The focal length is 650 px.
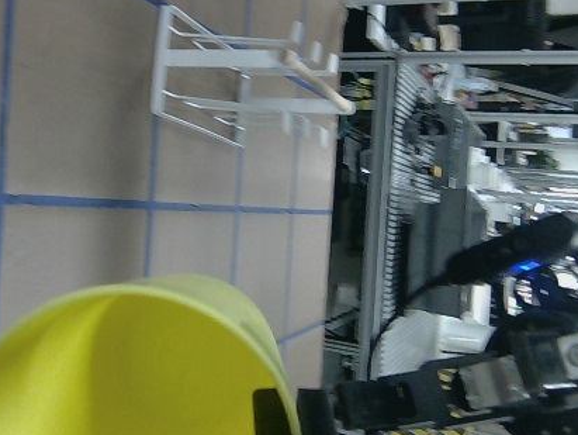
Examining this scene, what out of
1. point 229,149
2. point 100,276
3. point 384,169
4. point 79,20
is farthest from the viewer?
point 384,169

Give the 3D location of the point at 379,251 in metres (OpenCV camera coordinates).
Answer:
(0.265, 0.099, 1.962)

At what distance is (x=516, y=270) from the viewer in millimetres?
405

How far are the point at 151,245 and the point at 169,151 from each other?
0.393 ft

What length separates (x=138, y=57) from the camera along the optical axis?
2.373 feet

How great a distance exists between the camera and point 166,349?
0.676 feet

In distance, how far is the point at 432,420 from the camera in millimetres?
352

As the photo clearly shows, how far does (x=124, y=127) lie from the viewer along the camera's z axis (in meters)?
0.710

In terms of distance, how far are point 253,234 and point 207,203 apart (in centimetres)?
17.7

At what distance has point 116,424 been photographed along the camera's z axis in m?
0.201

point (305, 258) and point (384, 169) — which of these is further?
point (384, 169)

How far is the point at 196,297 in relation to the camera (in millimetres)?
155

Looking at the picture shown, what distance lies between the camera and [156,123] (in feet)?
2.525

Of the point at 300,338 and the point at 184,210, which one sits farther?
the point at 300,338

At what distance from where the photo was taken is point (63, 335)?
18.2 centimetres

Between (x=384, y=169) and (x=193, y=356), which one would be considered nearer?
(x=193, y=356)

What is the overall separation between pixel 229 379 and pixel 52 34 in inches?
19.25

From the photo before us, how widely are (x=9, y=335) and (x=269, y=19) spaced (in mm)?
957

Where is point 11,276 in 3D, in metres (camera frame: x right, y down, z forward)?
(-0.250, 0.054, 0.574)

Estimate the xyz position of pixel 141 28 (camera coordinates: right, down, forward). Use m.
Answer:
(-0.167, -0.213, 0.721)

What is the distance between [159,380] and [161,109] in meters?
0.600

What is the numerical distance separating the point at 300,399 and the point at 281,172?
3.303 ft

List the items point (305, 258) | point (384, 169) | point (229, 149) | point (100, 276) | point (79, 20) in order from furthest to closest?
point (384, 169), point (305, 258), point (229, 149), point (100, 276), point (79, 20)
